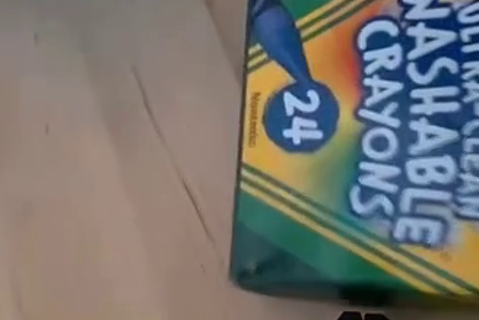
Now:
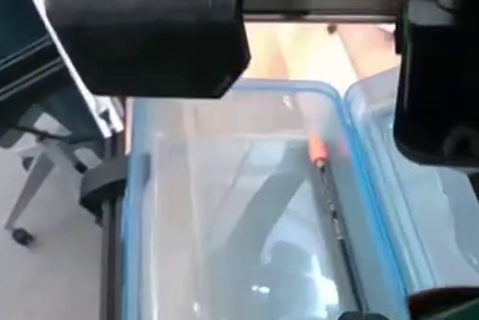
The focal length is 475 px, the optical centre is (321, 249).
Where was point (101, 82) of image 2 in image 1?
moved
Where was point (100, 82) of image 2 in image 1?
moved
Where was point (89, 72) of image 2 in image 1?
moved
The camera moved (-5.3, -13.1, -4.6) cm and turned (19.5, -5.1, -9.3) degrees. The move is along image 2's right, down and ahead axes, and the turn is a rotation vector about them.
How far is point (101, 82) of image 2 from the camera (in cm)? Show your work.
Match in image 1: it moved, so can't triangulate
Depth by eye ≈ 8.4 cm
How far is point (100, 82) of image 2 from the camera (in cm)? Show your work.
Match in image 1: it moved, so can't triangulate
Depth by eye ≈ 8.4 cm
